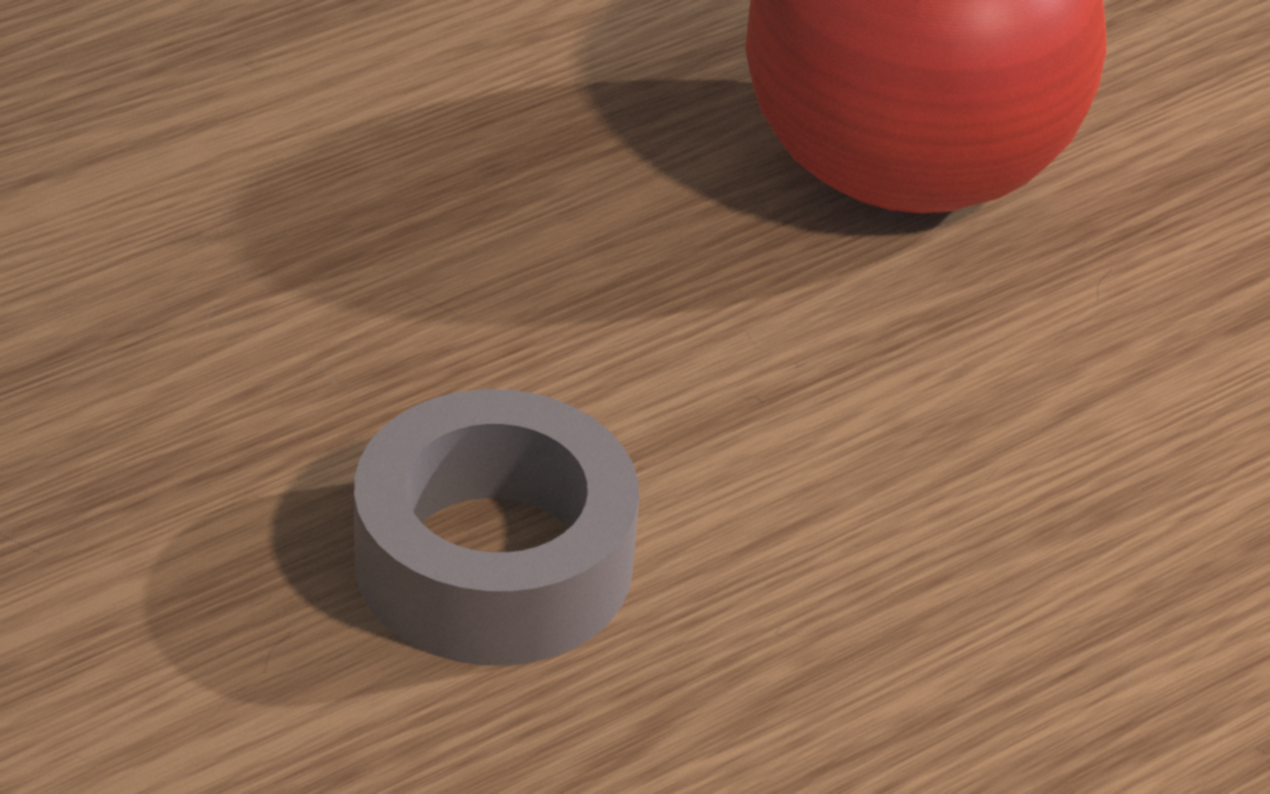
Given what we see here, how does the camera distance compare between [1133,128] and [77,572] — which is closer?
[77,572]

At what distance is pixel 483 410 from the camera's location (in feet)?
1.817

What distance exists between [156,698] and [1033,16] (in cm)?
21.1

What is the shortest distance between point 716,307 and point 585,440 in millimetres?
67

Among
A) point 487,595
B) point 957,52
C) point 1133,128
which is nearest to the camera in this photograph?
point 487,595

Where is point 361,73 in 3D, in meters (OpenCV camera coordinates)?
(-0.058, -0.069, 0.654)

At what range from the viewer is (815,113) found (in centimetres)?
59.9

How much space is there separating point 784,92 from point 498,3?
3.82 inches

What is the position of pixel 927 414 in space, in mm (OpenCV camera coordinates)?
(56, 3, 588)

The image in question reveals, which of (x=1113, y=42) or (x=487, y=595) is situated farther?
(x=1113, y=42)

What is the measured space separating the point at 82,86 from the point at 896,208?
173 millimetres

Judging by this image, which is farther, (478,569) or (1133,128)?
(1133,128)

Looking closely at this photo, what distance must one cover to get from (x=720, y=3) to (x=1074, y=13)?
108mm

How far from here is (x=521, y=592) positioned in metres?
0.523

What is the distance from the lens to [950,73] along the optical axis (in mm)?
586

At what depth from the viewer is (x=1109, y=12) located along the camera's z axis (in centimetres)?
68.7

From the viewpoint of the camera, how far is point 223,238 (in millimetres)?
613

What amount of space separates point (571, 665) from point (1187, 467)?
129mm

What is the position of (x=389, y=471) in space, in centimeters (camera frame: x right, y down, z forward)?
(-4.3, 1.3, 54.1)

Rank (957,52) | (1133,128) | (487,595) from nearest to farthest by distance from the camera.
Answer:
1. (487,595)
2. (957,52)
3. (1133,128)

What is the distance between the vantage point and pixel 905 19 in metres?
0.585

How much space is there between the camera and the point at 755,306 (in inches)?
23.93

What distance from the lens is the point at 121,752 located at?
0.516 m
